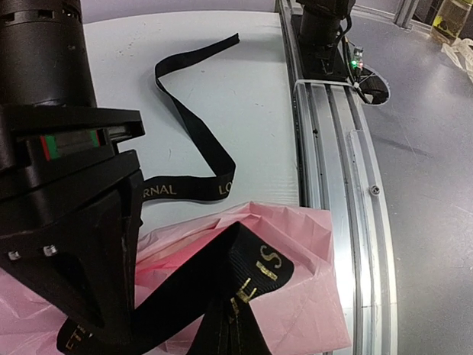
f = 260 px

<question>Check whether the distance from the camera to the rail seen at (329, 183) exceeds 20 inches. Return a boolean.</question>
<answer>False</answer>
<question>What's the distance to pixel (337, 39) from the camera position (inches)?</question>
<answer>14.2 inches.</answer>
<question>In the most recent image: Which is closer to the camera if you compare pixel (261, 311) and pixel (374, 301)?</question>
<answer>Pixel (261, 311).</answer>
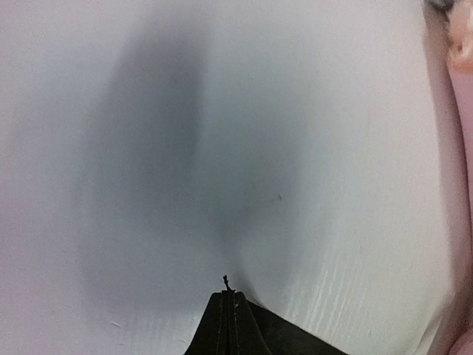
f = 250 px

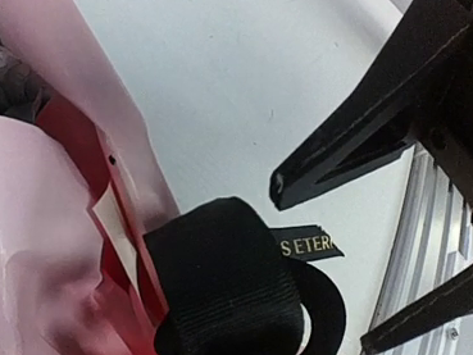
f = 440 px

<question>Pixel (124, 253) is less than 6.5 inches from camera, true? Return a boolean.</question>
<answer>True</answer>
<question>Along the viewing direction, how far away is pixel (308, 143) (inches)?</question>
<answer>4.6 inches.</answer>
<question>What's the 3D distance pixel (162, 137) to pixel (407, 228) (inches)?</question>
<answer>9.1 inches.</answer>
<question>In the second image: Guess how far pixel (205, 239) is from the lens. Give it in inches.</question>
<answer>4.4 inches.</answer>
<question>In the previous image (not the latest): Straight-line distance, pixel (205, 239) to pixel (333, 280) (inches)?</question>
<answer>2.9 inches.</answer>
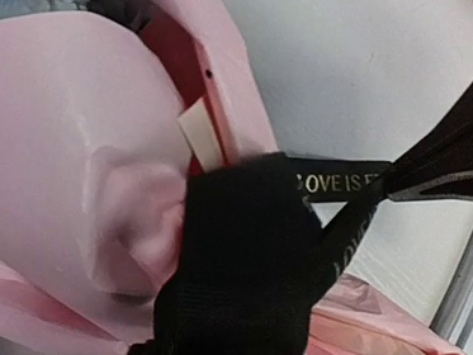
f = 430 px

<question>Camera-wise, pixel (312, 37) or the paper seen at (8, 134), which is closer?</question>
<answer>The paper seen at (8, 134).</answer>
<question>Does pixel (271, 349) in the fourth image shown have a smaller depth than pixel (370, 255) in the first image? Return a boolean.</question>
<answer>True</answer>
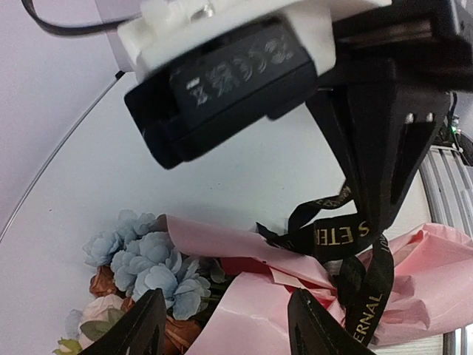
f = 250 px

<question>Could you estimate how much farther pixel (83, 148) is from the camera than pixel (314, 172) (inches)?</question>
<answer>4.7 inches.</answer>
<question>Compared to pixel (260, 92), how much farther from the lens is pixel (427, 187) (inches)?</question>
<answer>9.5 inches.</answer>
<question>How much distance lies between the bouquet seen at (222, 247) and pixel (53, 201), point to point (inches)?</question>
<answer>14.4 inches.</answer>
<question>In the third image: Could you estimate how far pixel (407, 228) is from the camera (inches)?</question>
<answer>14.3 inches.</answer>
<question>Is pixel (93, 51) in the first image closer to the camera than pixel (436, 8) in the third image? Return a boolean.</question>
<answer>False</answer>
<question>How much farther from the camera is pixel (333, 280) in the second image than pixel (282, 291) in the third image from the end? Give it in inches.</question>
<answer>1.3 inches.</answer>
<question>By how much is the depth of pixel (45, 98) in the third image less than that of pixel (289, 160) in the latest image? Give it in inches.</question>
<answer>8.0 inches.</answer>
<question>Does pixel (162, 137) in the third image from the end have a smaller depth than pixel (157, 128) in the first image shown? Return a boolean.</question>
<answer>True</answer>
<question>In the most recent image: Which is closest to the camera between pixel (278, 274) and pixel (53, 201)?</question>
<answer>Pixel (278, 274).</answer>
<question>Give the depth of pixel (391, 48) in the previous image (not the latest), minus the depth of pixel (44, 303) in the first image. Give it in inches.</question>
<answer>6.1 inches.</answer>
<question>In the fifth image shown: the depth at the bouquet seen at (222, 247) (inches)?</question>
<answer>8.1 inches.</answer>
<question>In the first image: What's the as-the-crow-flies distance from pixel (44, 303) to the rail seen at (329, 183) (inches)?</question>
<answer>11.7 inches.</answer>
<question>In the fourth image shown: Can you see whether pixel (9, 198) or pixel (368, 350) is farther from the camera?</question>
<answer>Pixel (368, 350).</answer>
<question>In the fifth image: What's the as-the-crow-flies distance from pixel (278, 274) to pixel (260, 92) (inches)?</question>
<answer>6.5 inches.</answer>
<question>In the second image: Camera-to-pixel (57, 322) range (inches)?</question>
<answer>3.9 inches.</answer>
